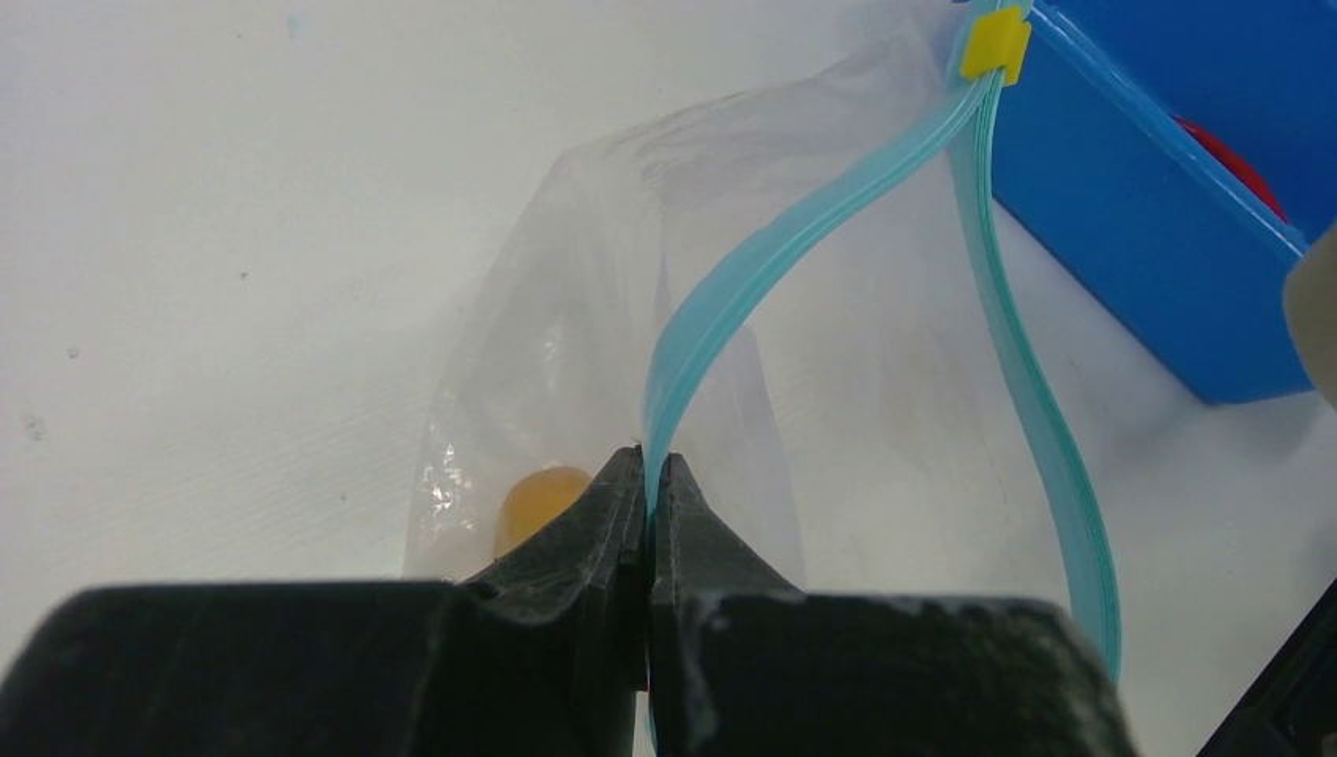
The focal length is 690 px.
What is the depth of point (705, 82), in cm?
47.0
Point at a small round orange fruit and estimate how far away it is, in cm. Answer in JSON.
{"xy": [544, 492], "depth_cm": 32.7}
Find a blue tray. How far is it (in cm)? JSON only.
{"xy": [1126, 197], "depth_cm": 42.9}
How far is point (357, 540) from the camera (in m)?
0.303
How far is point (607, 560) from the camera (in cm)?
8.8
